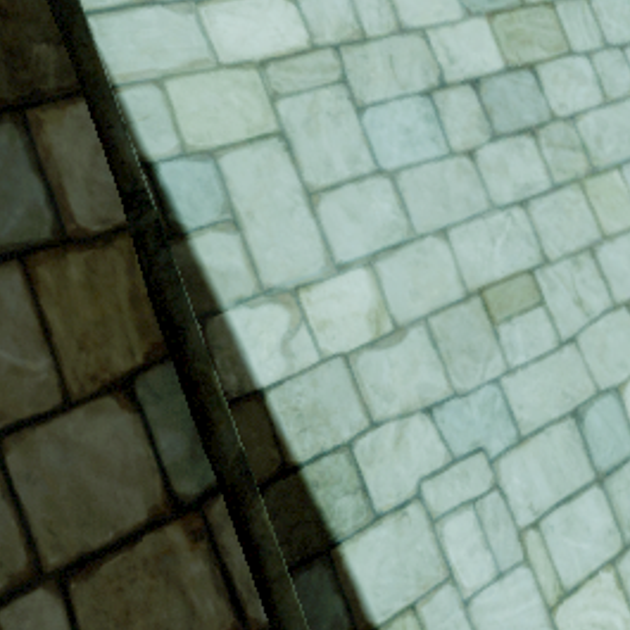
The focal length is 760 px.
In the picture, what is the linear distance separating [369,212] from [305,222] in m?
0.32

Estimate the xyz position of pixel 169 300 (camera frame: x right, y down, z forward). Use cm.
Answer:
(-41, -5, 218)

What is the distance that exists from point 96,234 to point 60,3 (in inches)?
27.7

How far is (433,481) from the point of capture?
3302mm

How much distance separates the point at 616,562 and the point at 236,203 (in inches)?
93.9

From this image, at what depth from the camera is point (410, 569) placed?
320 cm

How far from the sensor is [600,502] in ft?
12.0

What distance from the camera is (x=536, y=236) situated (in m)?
3.74

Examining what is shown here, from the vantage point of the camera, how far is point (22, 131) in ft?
6.83

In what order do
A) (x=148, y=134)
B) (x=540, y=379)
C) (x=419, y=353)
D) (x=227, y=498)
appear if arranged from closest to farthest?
(x=227, y=498) → (x=148, y=134) → (x=419, y=353) → (x=540, y=379)

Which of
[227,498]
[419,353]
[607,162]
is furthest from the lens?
[607,162]

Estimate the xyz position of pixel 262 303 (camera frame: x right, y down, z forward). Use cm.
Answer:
(-21, -6, 308)

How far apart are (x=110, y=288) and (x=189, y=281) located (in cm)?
84

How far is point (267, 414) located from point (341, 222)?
88 centimetres

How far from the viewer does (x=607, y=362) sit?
382cm

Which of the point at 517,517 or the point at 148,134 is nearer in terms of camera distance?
the point at 148,134

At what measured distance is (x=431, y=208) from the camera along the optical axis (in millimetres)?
3502

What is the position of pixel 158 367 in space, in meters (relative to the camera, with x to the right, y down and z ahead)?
(-0.44, 0.14, 2.16)

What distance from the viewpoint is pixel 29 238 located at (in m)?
2.06

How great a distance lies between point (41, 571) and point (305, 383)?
1359mm

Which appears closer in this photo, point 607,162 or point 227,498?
point 227,498

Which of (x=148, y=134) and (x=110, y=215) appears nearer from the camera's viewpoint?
(x=110, y=215)

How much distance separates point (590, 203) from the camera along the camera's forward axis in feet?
12.9
